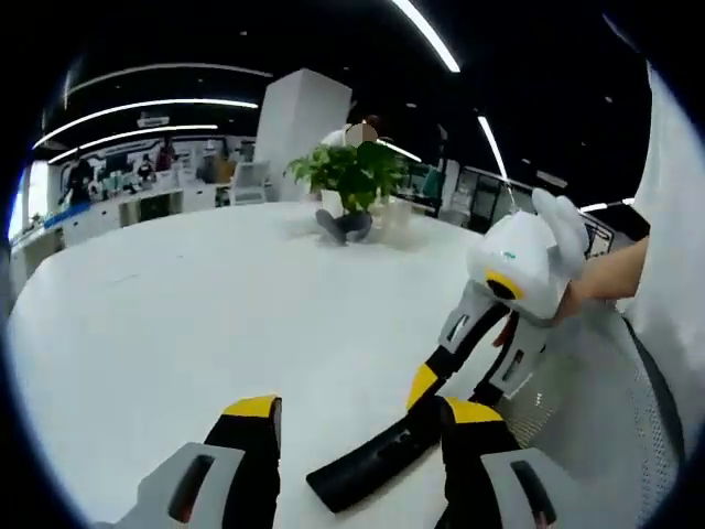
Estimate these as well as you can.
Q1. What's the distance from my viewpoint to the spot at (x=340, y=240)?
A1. roughly 614 millimeters

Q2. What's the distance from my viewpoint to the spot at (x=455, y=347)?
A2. roughly 184 millimeters

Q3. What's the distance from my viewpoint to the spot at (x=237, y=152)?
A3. roughly 4657 millimeters

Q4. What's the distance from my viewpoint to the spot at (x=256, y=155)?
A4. roughly 2851 millimeters

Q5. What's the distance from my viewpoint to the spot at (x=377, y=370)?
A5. roughly 250 millimeters

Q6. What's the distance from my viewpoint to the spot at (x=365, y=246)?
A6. roughly 653 millimeters

